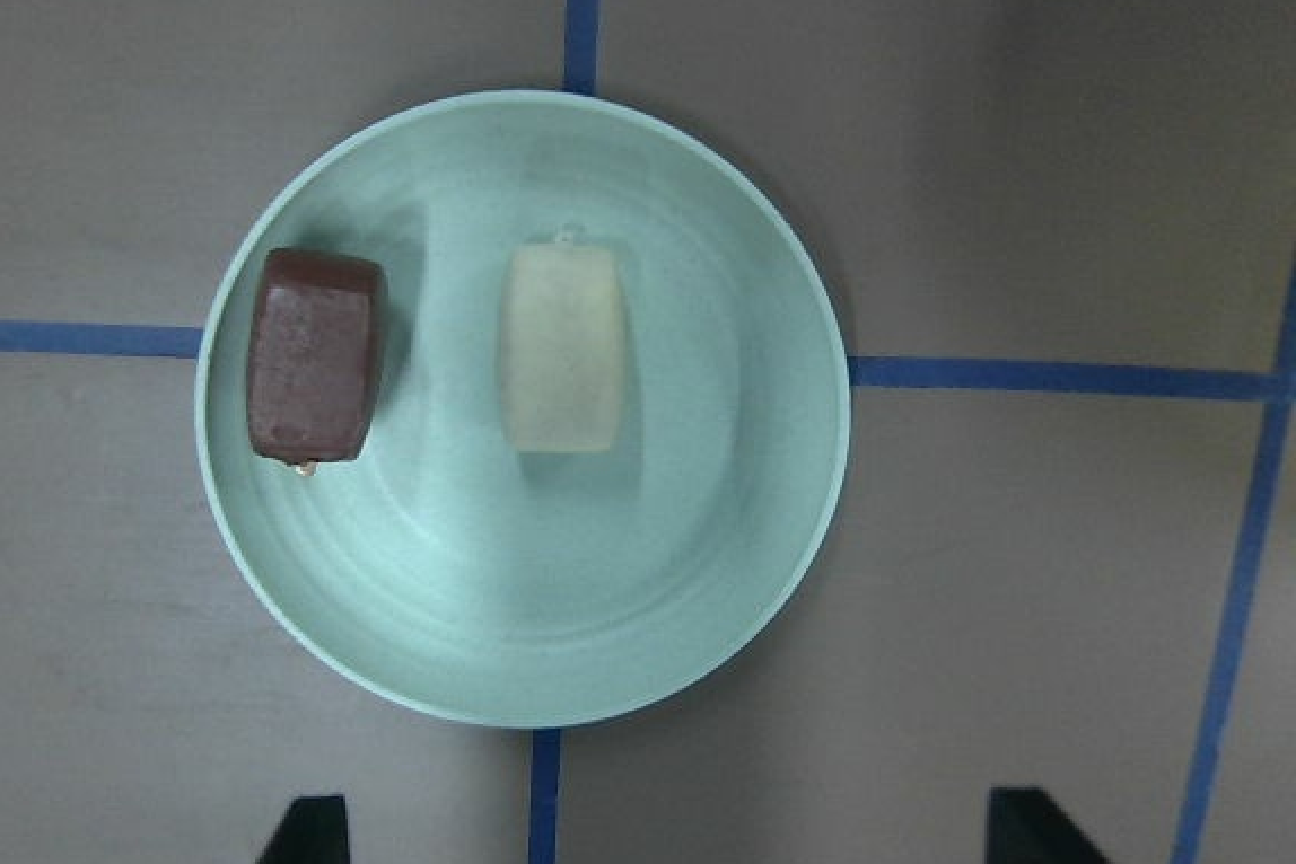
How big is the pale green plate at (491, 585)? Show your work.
True size ≈ 19.8 cm
Edge pixels: (197, 408), (847, 408)
Size in pixels = 847 − 197 = 650 px
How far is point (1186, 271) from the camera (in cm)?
33.7
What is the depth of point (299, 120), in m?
0.32
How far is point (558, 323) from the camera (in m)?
0.32
